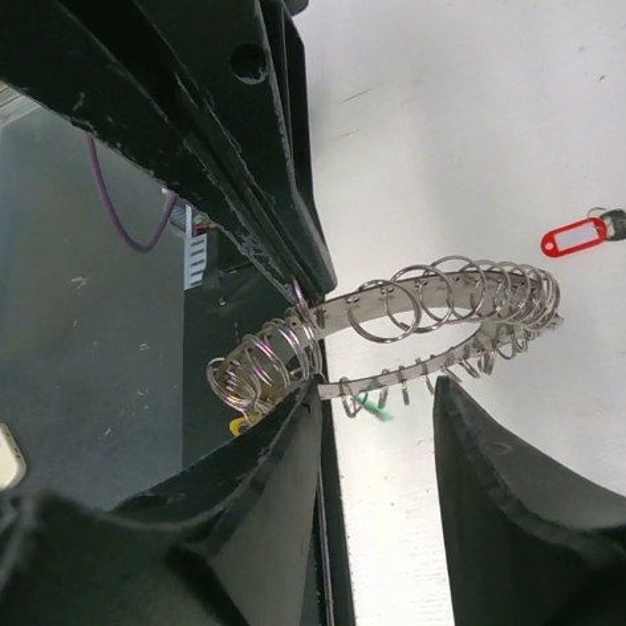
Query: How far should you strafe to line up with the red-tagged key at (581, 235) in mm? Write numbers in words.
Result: One hundred fifty-one millimetres to the right
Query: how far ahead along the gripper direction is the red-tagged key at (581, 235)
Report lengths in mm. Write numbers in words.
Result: Two hundred forty-two millimetres
